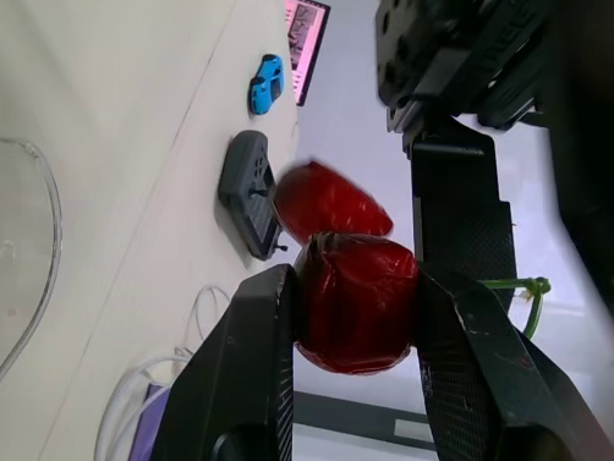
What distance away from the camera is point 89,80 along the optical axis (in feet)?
0.900

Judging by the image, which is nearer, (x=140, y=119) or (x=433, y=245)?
(x=433, y=245)

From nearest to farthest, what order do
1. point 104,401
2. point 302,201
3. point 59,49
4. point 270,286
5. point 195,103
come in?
1. point 270,286
2. point 302,201
3. point 59,49
4. point 104,401
5. point 195,103

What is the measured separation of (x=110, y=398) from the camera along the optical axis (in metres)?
0.335

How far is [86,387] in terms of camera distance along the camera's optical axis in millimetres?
303

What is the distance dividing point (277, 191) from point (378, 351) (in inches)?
2.00

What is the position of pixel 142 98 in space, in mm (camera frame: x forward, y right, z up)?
(334, -115, 92)

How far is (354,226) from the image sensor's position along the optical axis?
4.40 inches

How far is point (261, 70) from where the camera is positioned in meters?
0.592

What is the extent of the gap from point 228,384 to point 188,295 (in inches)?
16.26

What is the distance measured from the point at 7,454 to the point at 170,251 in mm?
197

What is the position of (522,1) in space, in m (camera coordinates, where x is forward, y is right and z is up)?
(0.091, 0.041, 0.043)

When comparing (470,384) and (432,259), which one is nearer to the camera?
(470,384)

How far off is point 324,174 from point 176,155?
31.1cm

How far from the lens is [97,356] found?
312mm

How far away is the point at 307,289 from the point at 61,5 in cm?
23.7

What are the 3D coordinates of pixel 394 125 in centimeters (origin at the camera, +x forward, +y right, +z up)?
(14.2, 2.5, 3.1)

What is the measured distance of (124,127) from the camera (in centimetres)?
31.4

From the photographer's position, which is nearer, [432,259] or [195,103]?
[432,259]

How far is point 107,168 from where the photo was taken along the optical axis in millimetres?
300

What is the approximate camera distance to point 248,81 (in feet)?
1.861

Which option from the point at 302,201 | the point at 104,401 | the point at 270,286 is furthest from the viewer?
the point at 104,401

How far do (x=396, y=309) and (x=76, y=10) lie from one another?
25.6 centimetres
